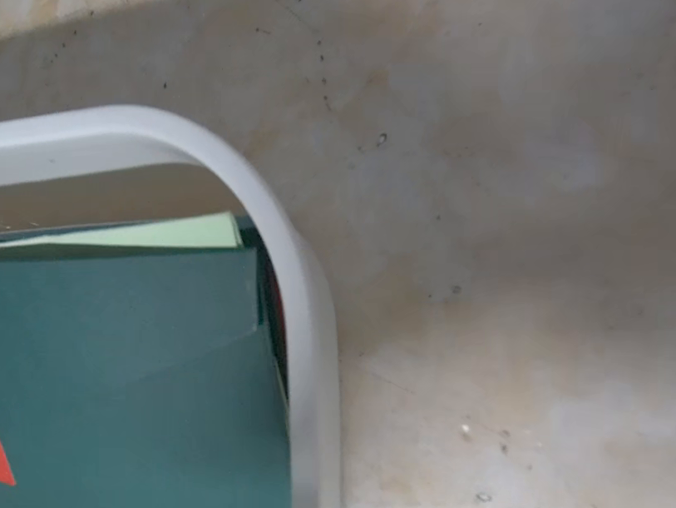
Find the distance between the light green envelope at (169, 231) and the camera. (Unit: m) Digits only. 0.119
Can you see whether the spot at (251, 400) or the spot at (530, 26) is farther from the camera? spot at (530, 26)
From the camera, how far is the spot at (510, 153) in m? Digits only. 0.168
